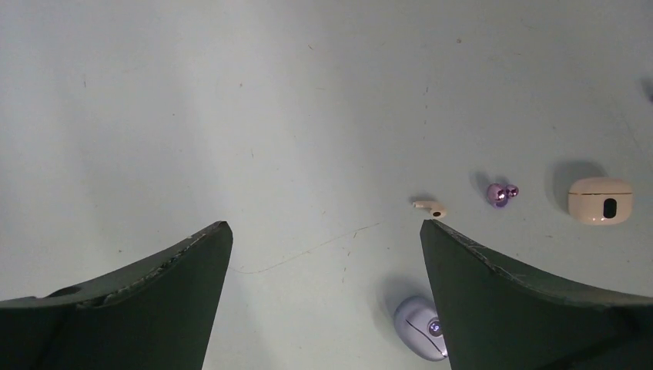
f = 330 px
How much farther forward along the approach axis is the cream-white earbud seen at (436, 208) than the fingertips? 11 centimeters
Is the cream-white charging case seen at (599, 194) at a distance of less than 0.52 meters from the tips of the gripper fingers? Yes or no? yes
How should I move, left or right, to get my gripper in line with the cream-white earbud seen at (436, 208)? right
